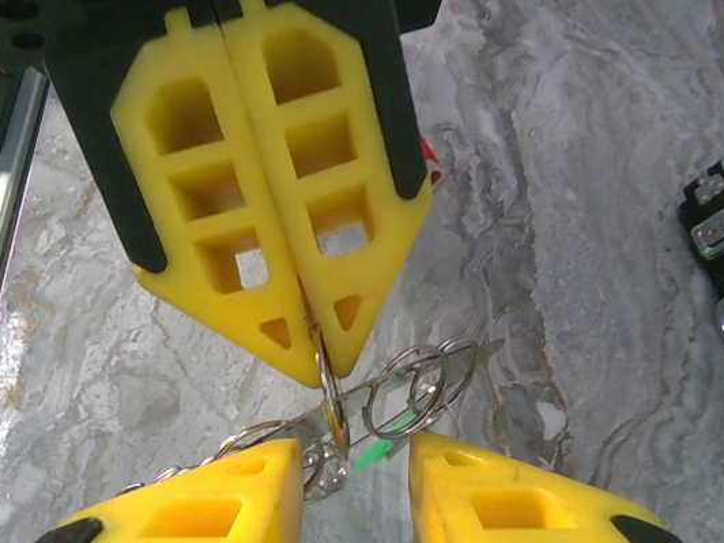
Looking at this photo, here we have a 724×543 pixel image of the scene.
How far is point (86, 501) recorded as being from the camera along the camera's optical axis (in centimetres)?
22.6

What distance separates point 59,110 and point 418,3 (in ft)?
0.915

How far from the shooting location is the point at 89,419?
241 mm

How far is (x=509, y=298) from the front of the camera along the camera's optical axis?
34.0cm

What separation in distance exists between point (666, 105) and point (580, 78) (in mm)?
92

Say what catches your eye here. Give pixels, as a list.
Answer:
- thin silvery metal keyring (327, 389)

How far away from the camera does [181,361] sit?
0.265 metres

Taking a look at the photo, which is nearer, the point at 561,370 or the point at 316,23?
the point at 316,23

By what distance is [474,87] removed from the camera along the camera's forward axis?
0.435 m

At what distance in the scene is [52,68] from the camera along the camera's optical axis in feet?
0.247

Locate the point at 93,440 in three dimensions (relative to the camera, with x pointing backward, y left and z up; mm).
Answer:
(-238, 122, -76)

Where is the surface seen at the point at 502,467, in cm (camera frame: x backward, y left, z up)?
(-7.8, -2.0, -2.8)

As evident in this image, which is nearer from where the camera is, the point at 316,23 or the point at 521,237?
the point at 316,23

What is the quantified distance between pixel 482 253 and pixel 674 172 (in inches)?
8.87

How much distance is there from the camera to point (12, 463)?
0.225 metres

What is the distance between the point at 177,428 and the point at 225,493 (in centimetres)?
19.6

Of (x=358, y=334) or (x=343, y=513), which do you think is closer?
(x=358, y=334)

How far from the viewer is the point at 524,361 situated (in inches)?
12.62
